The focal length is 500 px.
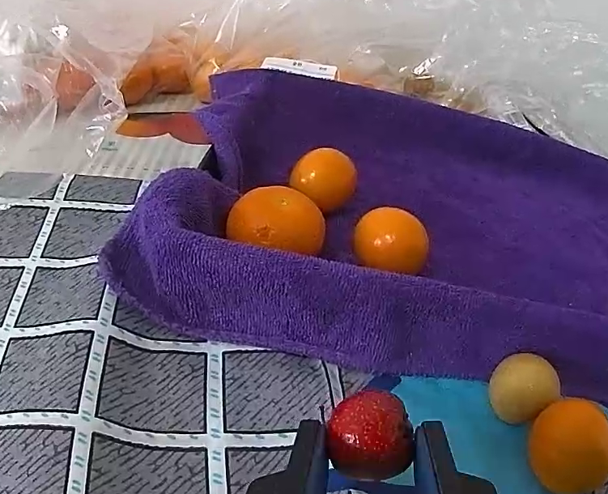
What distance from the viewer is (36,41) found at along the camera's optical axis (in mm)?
271

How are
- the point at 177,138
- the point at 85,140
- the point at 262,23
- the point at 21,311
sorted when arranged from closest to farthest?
the point at 21,311 → the point at 85,140 → the point at 177,138 → the point at 262,23

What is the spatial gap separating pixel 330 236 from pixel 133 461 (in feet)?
0.447

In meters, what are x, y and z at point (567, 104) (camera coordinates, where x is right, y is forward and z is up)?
(0.235, 0.398, 0.139)

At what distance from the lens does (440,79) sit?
1.261 feet

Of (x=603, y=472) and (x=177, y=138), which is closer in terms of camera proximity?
(x=603, y=472)

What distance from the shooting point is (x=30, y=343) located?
159 mm

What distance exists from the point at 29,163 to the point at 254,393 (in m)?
0.180

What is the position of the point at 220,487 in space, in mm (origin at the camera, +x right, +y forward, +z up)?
(-26, 132, -69)

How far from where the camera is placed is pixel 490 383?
6.57 inches

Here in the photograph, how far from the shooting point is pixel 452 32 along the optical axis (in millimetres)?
393

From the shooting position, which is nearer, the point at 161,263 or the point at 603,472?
the point at 603,472

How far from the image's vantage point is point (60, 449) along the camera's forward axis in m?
0.128

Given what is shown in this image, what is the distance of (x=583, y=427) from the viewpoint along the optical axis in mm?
134

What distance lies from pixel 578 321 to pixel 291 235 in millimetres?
115

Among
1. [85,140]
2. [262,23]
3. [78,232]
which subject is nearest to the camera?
[78,232]

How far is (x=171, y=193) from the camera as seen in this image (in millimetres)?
182

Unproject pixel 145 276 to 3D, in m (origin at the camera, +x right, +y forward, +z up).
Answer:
(-0.059, 0.178, -0.010)

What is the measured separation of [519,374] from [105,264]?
0.156m

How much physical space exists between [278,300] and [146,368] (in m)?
0.052

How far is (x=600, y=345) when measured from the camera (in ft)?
0.543

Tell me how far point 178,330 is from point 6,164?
5.90 inches

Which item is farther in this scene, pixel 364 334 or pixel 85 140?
pixel 85 140
